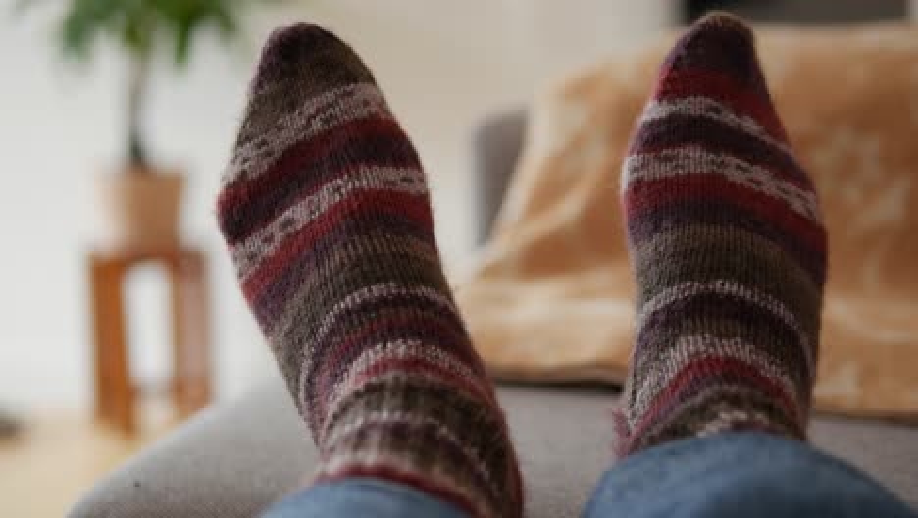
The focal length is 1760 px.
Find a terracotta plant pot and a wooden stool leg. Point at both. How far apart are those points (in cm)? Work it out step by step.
Terracotta plant pot: at (138, 210), depth ≈ 391.0 cm
Wooden stool leg: at (110, 348), depth ≈ 397.1 cm
Gap in the image plane ≈ 31.7 cm
Depth gap = 397.1 - 391.0 = 6.1 cm
Total distance = √(gap in the image plane² + depth gap²) = √(31.7² + 6.1²) = 32.3 cm
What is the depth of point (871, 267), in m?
2.937
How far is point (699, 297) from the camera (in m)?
2.331
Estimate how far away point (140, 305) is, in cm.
448.0
